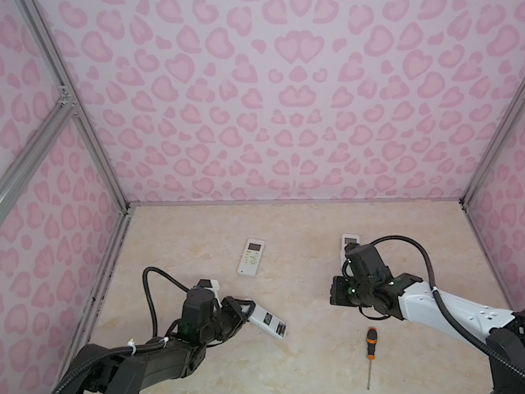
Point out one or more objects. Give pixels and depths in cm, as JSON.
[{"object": "orange black screwdriver", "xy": [371, 337], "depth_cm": 91.4}, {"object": "white remote control", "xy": [252, 256], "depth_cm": 106.8}]
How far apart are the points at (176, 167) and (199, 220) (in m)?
0.19
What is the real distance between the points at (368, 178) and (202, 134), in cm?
55.7
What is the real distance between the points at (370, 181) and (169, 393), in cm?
86.8
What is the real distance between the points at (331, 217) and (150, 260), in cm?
58.9
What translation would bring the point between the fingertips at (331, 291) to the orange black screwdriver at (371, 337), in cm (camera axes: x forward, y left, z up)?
-0.9, -10.0, -11.7
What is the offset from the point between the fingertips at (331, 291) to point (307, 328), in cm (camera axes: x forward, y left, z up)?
1.7, 6.0, -10.1
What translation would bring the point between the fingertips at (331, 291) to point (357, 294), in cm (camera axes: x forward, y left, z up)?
-14.0, -3.5, 1.5
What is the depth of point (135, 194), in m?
1.24
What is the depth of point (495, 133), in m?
1.07
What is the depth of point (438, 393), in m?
0.84
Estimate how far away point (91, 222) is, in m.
1.08
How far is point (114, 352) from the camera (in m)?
0.51
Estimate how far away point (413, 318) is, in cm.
63.2
